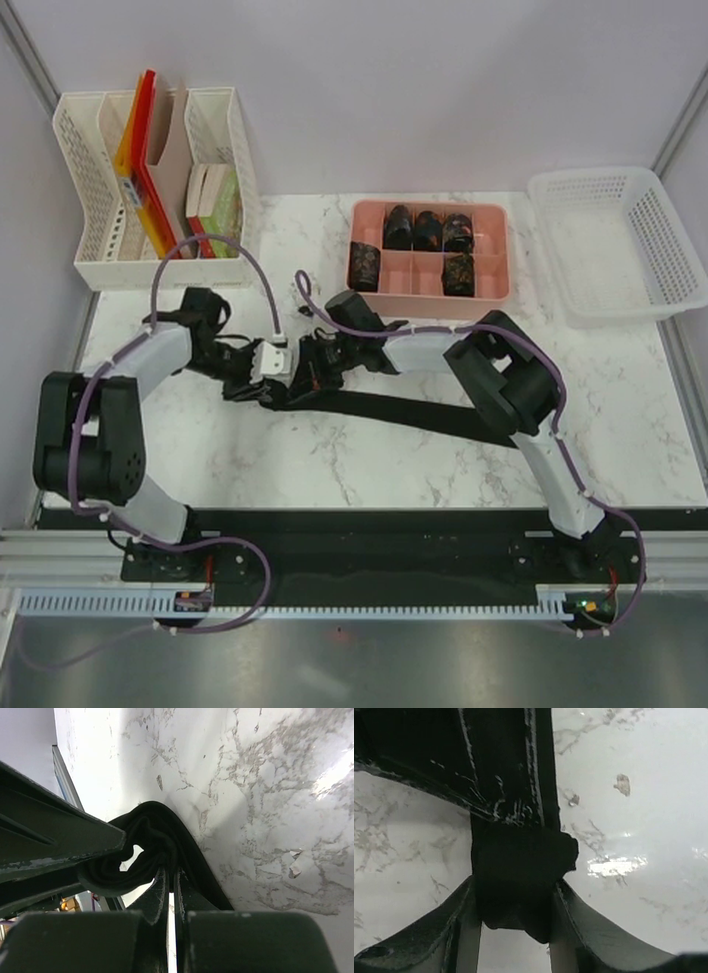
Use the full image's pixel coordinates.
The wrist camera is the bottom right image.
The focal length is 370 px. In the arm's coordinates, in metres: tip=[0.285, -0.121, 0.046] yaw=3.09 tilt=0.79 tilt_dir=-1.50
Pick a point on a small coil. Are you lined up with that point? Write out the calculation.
Small coil: pixel (520, 865)
Spot straight below the gripper: (513, 882)
Offset right in the image ≈ 0.005 m
Offset up in the image ≈ 0.009 m
Image right, in the arm's axes = (cos(yaw), sin(yaw)) = (cos(3.09), sin(3.09)) = (-0.999, 0.052)
Image up, in the arm's axes = (-sin(yaw), cos(yaw)) = (-0.052, -0.999)
Move = offset right × image right + offset up × image up = 0.005 × (-0.999, 0.052) + 0.009 × (-0.052, -0.999) = (-0.005, -0.009) m
New position = tip + move = (0.285, -0.121) + (-0.005, -0.009) = (0.280, -0.130) m
Distance to move = √((-0.005)² + (-0.009)²) = 0.010 m
Lined up (within 0.02 m)? 0.010 < 0.02, so yes
